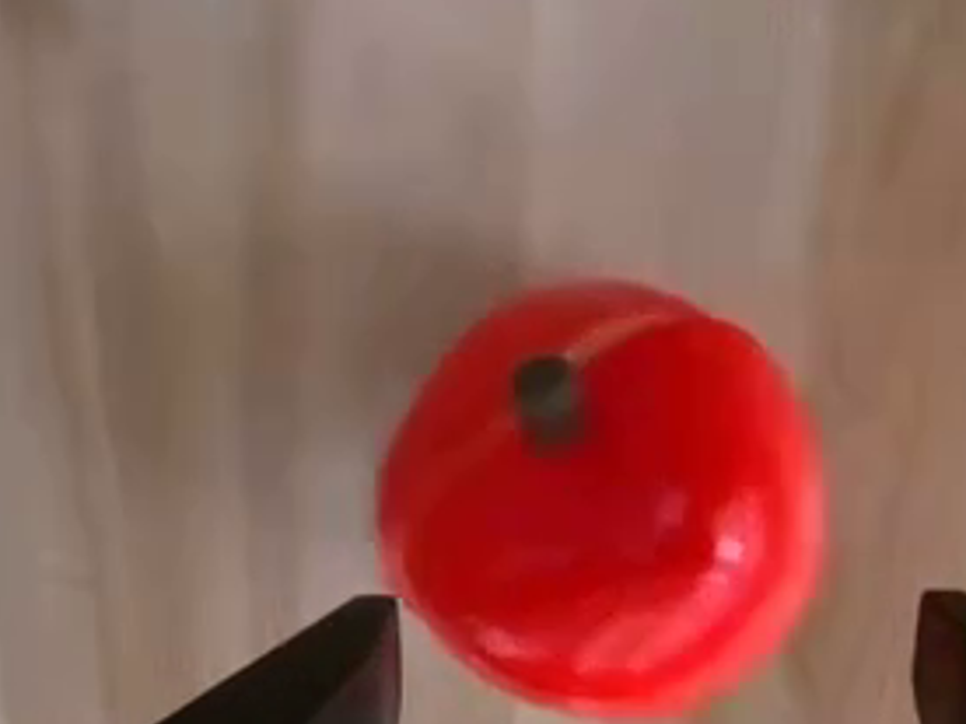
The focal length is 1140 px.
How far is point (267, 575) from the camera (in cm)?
18.7
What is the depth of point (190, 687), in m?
0.192
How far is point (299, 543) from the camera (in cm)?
18.6
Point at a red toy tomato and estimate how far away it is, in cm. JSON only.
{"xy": [600, 477], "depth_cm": 12.9}
